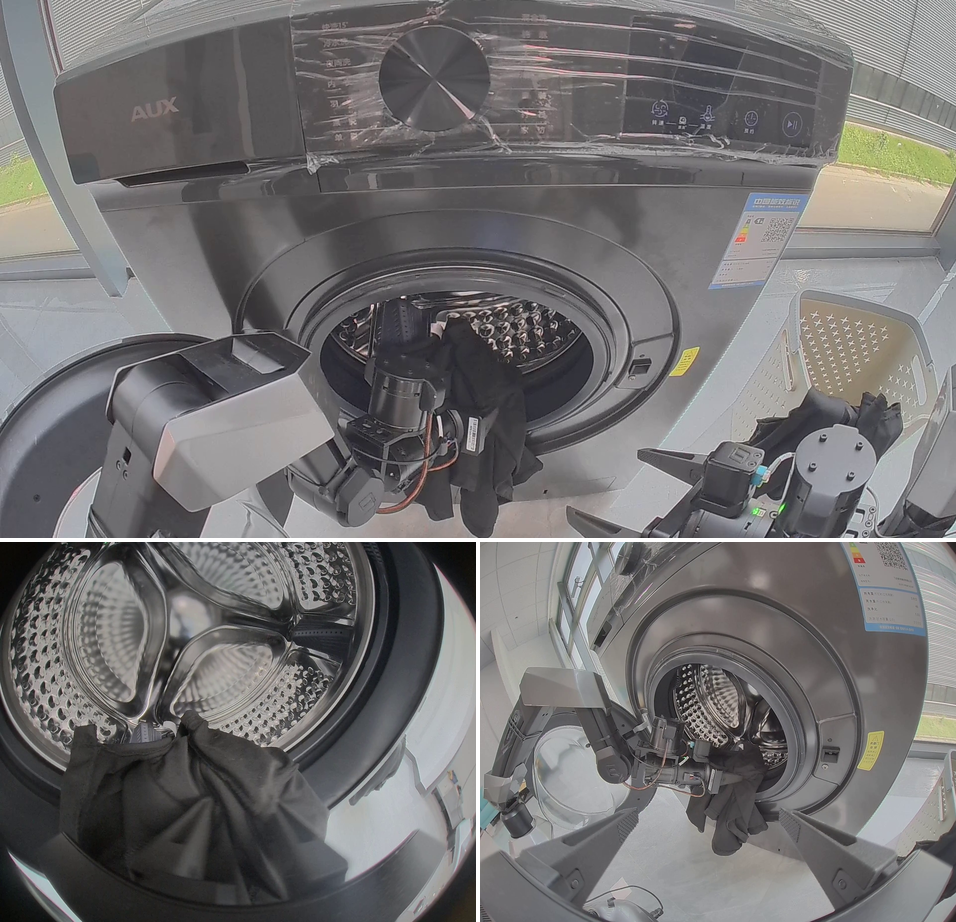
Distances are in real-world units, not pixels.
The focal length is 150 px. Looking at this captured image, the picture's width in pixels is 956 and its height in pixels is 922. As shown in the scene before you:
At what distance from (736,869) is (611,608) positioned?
0.766 meters

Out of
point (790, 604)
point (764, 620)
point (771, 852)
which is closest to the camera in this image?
point (790, 604)

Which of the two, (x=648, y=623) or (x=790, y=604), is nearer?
(x=790, y=604)

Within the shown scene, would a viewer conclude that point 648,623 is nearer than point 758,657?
No

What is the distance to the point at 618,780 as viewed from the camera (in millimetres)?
209

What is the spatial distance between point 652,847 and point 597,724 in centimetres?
64.1

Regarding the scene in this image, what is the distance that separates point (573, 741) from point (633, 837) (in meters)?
0.597

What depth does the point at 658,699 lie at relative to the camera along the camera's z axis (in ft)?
1.001

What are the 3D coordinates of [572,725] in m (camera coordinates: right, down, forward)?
(-0.345, -0.019, 0.267)

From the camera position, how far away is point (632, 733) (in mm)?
339

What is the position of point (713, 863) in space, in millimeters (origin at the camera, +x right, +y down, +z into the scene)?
(-7, 476, 437)

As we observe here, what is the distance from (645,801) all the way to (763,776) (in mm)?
361

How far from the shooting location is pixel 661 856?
49.0 centimetres

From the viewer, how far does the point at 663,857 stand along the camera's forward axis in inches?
19.12

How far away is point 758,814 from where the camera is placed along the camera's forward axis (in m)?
0.301

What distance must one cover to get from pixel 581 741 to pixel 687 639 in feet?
1.126

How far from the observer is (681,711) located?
17.36 inches

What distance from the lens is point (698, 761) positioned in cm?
26.8

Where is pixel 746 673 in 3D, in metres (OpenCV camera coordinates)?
(0.032, -0.066, 0.166)

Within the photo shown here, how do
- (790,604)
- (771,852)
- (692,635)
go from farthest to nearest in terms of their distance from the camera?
(771,852)
(692,635)
(790,604)

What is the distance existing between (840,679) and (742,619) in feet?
0.367

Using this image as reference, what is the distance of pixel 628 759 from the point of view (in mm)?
214

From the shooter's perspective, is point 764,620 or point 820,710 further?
point 820,710
